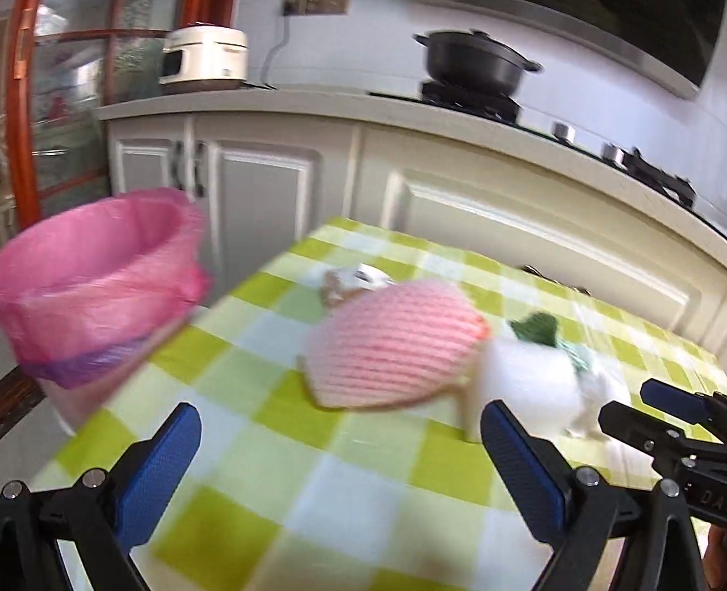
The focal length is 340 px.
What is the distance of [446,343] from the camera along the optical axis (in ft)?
0.718

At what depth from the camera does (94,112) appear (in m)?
0.729

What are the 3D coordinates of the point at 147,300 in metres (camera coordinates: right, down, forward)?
(-0.172, 0.003, 0.234)

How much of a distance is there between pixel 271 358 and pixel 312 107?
416 mm

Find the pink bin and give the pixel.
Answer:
(88, 279)

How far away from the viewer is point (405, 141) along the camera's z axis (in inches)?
19.28

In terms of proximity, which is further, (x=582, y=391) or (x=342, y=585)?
(x=582, y=391)

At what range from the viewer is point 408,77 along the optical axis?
0.911m

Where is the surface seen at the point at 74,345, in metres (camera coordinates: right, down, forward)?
(-0.220, 0.036, 0.190)

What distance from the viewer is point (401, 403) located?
0.244 m

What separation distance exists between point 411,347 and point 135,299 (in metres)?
0.210

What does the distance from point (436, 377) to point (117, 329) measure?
0.793ft

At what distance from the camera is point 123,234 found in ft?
1.156

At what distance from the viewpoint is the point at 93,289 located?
188mm

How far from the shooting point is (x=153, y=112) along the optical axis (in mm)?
583

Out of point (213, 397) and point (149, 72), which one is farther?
point (149, 72)

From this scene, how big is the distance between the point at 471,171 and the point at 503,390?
383 millimetres
